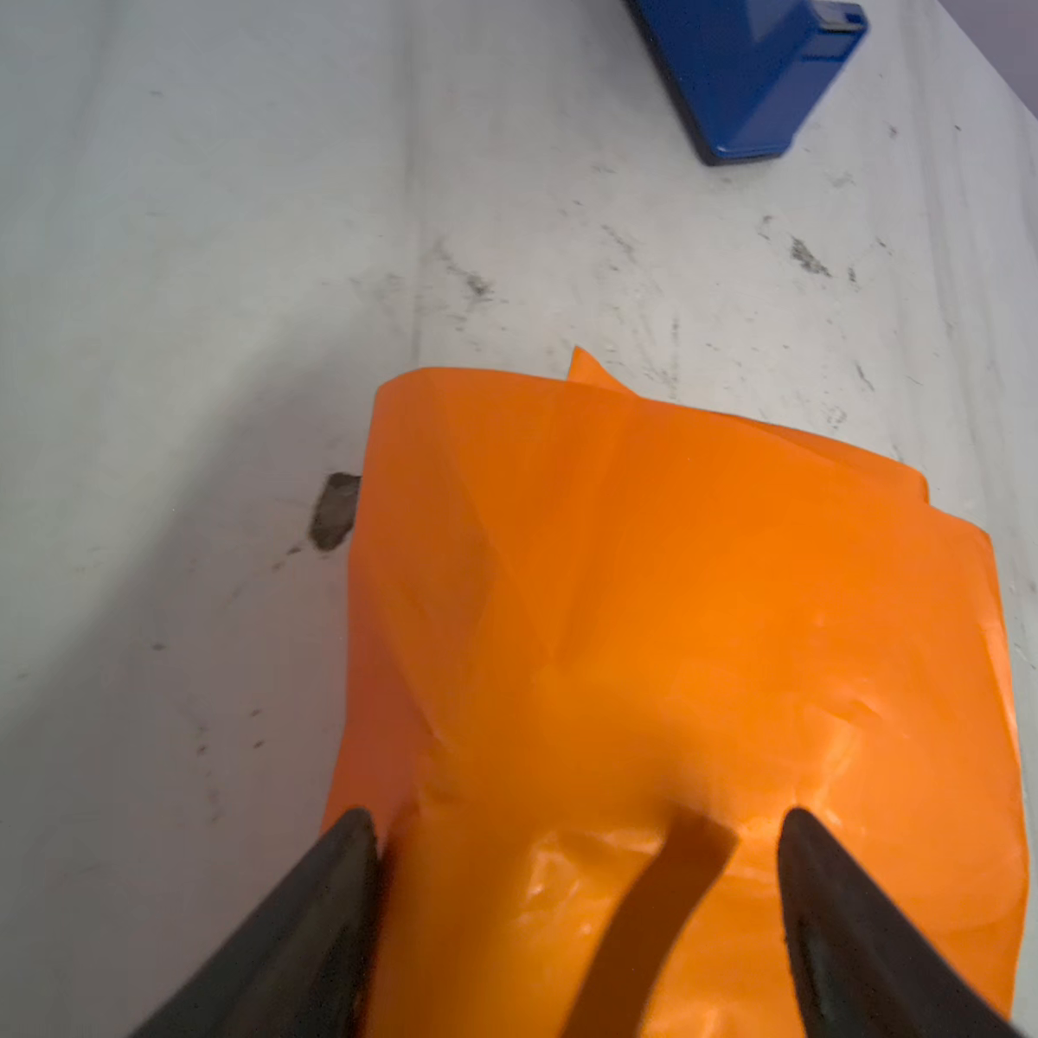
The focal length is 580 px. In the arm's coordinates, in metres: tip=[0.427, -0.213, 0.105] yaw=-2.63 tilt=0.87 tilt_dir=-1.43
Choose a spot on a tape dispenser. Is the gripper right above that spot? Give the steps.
Tape dispenser: at (749, 71)
Spot straight below the gripper: (583, 843)
Offset right in the picture ~ 0.100 m
Offset up in the picture ~ 0.273 m
Picture right, in the arm's axes = (cos(yaw), sin(yaw)) = (cos(-2.63), sin(-2.63)) = (-0.872, -0.490)
Picture up, in the arm's axes = (-sin(yaw), cos(yaw)) = (0.490, -0.872)
Move = offset right * picture right + offset up * picture up = 0.100 * (-0.872, -0.490) + 0.273 * (0.490, -0.872) = (0.047, -0.287) m
Target = tip + move = (0.427, -0.213) + (0.047, -0.287) = (0.474, -0.500) m
Length of the move = sqrt(0.047**2 + (-0.287)**2) = 0.291 m
Lined up (within 0.02 m)? 0.291 >= 0.02, so no
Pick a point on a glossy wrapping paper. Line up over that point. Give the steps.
Glossy wrapping paper: at (667, 584)
Spot straight below the gripper: (583, 843)
Offset right in the picture ~ 0.016 m
Offset up in the picture ~ 0.041 m
Picture right, in the arm's axes = (cos(yaw), sin(yaw)) = (cos(-2.63), sin(-2.63)) = (-0.872, -0.490)
Picture up, in the arm's axes = (-sin(yaw), cos(yaw)) = (0.490, -0.872)
Move = offset right * picture right + offset up * picture up = 0.016 * (-0.872, -0.490) + 0.041 * (0.490, -0.872) = (0.006, -0.044) m
Target = tip + move = (0.427, -0.213) + (0.006, -0.044) = (0.433, -0.257) m
Length of the move = sqrt(0.006**2 + (-0.044)**2) = 0.044 m
Lined up to begin with (within 0.02 m)? 0.044 >= 0.02, so no
